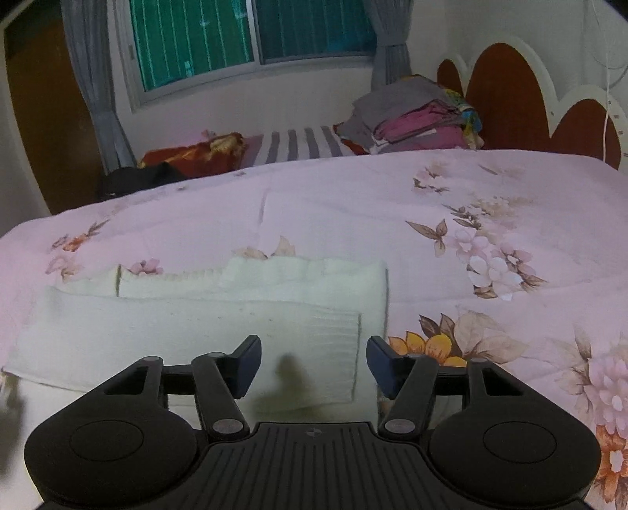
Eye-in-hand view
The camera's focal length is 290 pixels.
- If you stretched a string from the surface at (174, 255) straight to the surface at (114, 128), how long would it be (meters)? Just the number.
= 1.862
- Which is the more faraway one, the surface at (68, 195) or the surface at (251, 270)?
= surface at (68, 195)
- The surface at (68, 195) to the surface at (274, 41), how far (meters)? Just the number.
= 1.935
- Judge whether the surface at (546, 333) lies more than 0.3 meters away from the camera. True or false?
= False.
